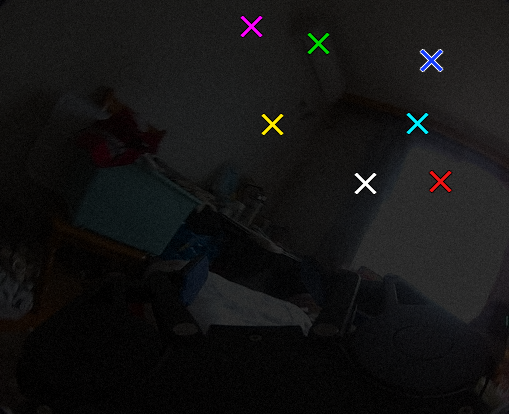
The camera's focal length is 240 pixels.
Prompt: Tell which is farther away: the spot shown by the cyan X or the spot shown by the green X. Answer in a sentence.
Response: For the spot shown by the cyan X versus the spot shown by the green X, the deeper object is the spot shown by the cyan X.

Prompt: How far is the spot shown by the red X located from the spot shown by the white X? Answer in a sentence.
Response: In the real scene, the spot shown by the red X and the spot shown by the white X are separated by 0.80 meters, point to point.

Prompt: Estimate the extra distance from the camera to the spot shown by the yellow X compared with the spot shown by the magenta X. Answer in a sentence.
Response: Taking the spot shown by the magenta X as the reference, the spot shown by the yellow X is farther away by 0.56 meters.

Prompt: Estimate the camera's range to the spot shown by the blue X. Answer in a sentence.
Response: The camera is separated from the spot shown by the blue X by 1.15 meters.

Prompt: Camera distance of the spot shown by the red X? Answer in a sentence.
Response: The camera is separated from the spot shown by the red X by 1.70 meters.

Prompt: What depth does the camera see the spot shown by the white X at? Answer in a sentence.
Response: Seen from the camera, the spot shown by the white X lies at a depth of 1.87 meters.

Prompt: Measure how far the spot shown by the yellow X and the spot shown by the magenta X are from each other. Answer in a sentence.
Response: Measured point to point, the spot shown by the yellow X and the spot shown by the magenta X are 0.81 meters apart.

